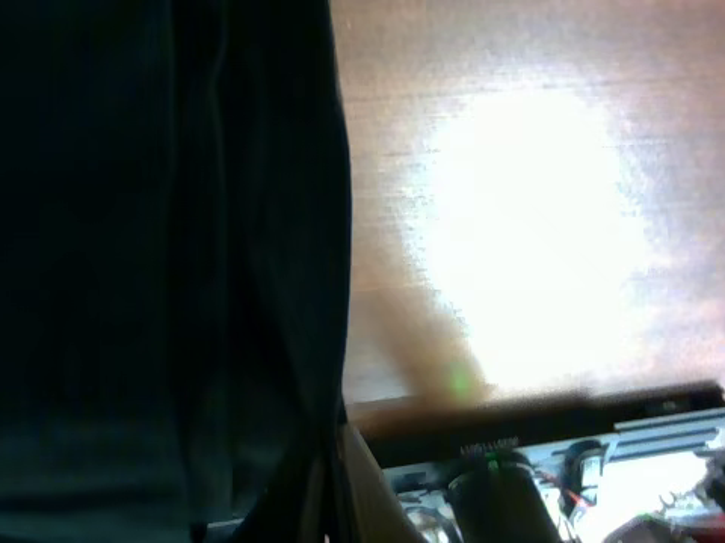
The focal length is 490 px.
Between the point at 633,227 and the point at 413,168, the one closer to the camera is the point at 413,168.
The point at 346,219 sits 229mm from the camera.
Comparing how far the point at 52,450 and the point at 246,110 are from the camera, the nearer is the point at 246,110.
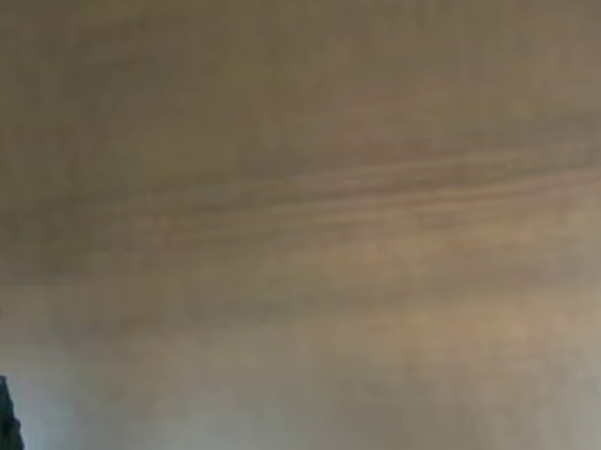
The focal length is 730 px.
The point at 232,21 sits 493mm from the camera.
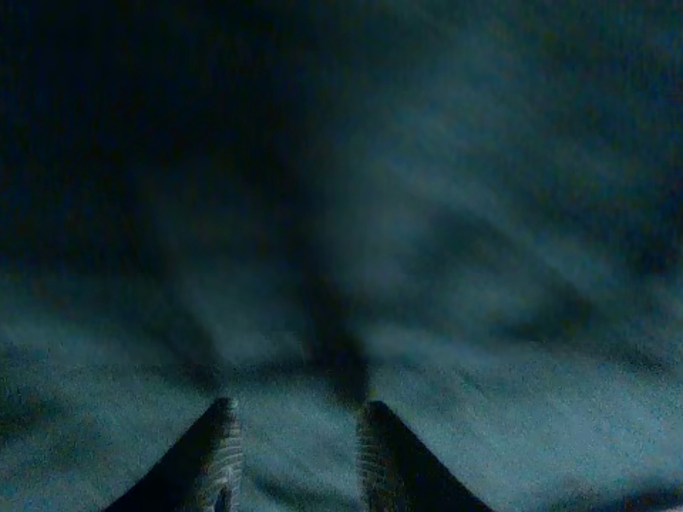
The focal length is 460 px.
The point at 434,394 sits 113mm from the camera.
